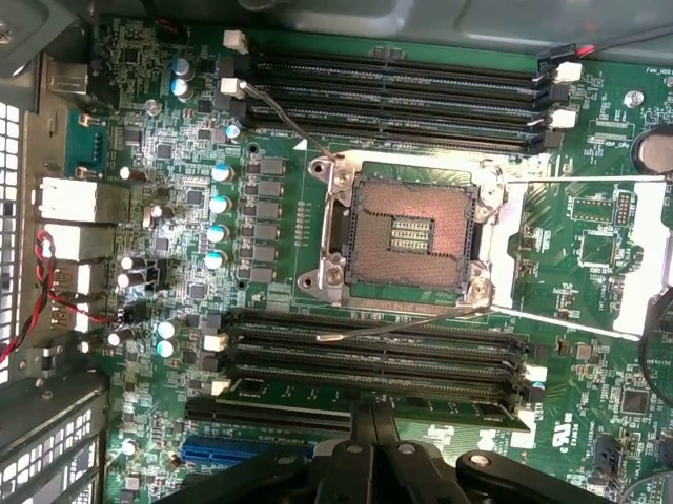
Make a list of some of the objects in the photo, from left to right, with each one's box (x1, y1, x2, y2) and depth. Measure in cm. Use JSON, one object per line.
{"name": "red and black wire", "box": [0, 230, 110, 363], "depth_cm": 18.2}
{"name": "green computer motherboard", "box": [67, 19, 673, 503], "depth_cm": 20.7}
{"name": "silver capacitor", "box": [170, 78, 195, 102], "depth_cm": 19.2}
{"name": "silver capacitor", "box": [171, 58, 196, 82], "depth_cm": 19.1}
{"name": "blue PCIe slot", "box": [181, 436, 312, 465], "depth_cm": 20.0}
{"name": "black RAM slot", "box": [185, 397, 350, 435], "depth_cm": 20.0}
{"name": "black RAM slot", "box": [218, 309, 527, 352], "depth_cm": 20.1}
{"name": "black RAM slot", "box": [226, 366, 517, 408], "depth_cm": 20.7}
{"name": "black RAM slot", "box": [228, 329, 521, 369], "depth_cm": 20.2}
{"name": "black RAM slot", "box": [229, 345, 513, 384], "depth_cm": 20.3}
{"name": "black RAM slot", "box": [252, 117, 529, 154], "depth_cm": 19.6}
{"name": "black RAM slot", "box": [253, 67, 548, 107], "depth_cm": 19.4}
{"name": "black RAM slot", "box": [254, 74, 533, 113], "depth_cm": 19.5}
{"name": "black RAM slot", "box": [258, 51, 536, 89], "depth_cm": 19.4}
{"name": "black RAM slot", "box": [264, 86, 544, 126], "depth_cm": 19.6}
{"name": "black RAM slot", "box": [274, 93, 545, 133], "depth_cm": 19.5}
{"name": "CPU socket", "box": [298, 150, 523, 315], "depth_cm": 20.0}
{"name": "red and black wire", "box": [576, 23, 673, 59], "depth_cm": 17.5}

